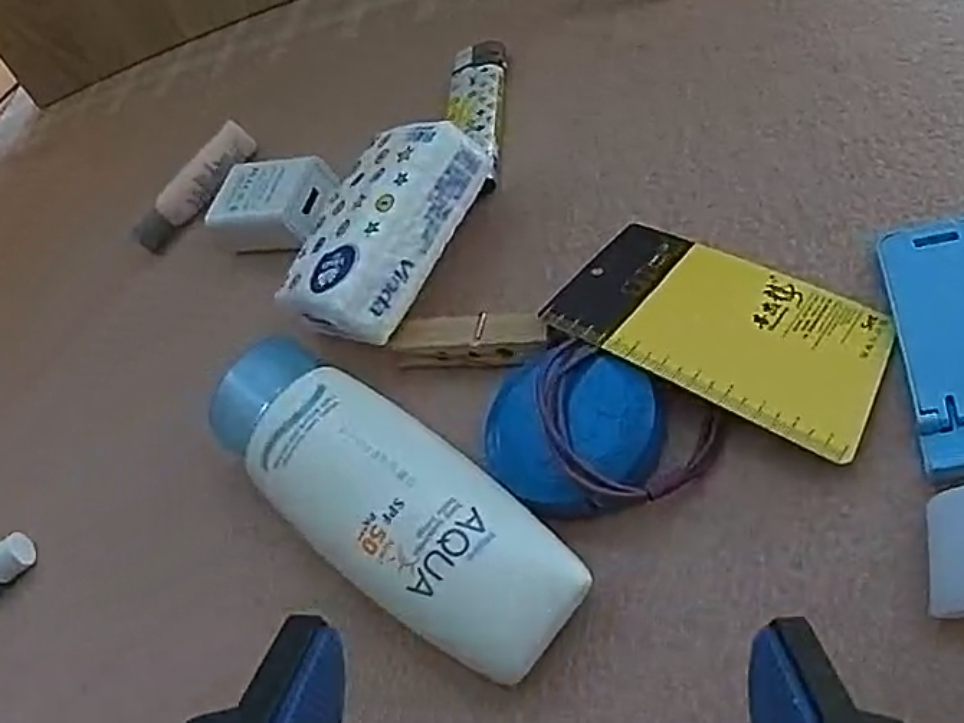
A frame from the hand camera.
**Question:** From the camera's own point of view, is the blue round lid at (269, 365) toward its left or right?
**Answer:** left

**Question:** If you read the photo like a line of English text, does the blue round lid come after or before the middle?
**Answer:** before

